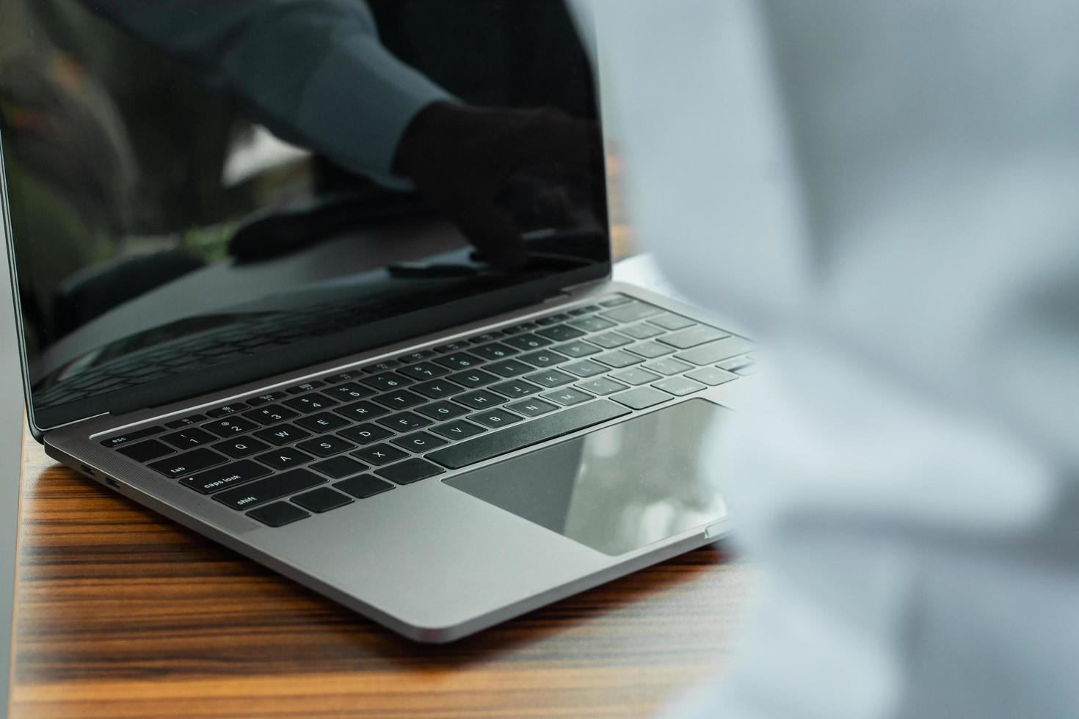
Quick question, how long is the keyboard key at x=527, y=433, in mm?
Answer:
89 millimetres
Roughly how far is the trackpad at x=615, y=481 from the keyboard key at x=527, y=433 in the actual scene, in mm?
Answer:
53 millimetres
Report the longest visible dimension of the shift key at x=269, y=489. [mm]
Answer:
38 millimetres
